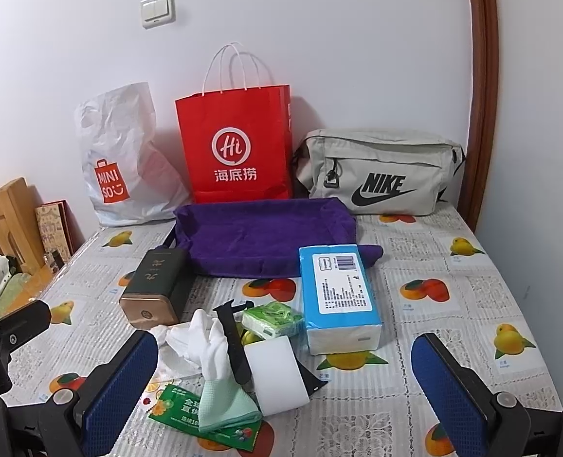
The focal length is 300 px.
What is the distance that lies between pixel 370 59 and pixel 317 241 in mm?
454

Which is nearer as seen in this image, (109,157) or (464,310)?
(464,310)

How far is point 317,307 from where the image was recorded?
345 mm

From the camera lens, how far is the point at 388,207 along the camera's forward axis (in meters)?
0.621

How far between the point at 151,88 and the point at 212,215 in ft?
1.265

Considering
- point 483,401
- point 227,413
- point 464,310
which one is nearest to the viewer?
point 483,401

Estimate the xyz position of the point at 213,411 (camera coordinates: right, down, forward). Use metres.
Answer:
(-0.071, 0.189, 0.264)

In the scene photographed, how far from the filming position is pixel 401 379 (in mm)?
301

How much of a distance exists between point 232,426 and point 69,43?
999mm

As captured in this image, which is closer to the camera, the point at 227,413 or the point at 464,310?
the point at 227,413

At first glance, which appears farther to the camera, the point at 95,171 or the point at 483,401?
the point at 95,171

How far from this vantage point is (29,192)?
80.6 cm

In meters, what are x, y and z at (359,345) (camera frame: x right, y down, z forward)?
(0.096, 0.142, 0.338)

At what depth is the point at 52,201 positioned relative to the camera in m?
0.845

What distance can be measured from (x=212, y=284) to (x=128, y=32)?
682 millimetres

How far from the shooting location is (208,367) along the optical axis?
277 millimetres

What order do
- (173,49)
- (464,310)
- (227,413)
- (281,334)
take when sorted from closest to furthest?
(227,413) → (281,334) → (464,310) → (173,49)

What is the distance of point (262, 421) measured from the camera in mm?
273

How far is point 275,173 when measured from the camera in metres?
0.636

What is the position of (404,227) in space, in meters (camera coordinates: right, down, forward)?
(0.256, -0.004, 0.591)

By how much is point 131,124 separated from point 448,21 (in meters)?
0.782

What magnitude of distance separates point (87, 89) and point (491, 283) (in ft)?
3.511

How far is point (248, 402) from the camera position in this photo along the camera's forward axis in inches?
11.05
